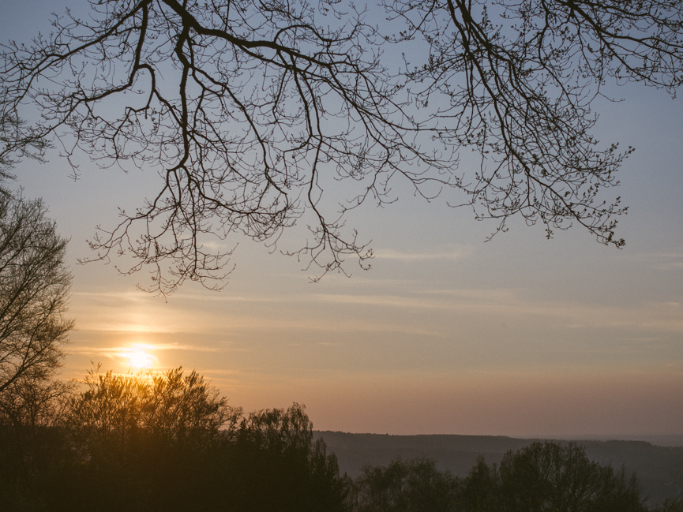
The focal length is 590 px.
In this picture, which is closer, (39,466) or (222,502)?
(222,502)

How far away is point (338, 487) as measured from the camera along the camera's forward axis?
24.9 meters

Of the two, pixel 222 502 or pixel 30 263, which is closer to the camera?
pixel 222 502

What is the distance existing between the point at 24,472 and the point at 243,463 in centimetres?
923

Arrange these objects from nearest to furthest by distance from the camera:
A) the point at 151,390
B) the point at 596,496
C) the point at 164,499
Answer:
the point at 164,499 < the point at 151,390 < the point at 596,496

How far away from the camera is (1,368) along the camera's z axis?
2275cm

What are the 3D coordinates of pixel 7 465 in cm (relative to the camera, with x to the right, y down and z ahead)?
(-1324, 834, 2499)

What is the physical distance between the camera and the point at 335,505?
23806 millimetres

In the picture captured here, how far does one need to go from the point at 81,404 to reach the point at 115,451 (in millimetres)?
2875

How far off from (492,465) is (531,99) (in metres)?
40.0

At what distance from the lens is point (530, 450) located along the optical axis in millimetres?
35889

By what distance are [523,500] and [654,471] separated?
52309 millimetres

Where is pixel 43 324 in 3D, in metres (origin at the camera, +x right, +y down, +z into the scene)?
(-11.10, 2.57, 23.35)

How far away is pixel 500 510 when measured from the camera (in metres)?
33.7

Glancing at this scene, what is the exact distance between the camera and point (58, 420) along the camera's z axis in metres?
24.1

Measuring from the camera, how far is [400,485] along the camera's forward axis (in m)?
45.2

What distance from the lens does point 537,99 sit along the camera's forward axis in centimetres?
525

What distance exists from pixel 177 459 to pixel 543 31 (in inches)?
672

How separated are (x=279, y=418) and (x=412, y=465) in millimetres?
24180

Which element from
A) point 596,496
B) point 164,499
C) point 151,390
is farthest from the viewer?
point 596,496

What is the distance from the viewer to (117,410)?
65.1ft

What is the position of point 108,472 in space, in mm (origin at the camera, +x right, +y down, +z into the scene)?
(-6030, 5665, 16117)

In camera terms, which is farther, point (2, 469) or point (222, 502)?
point (2, 469)
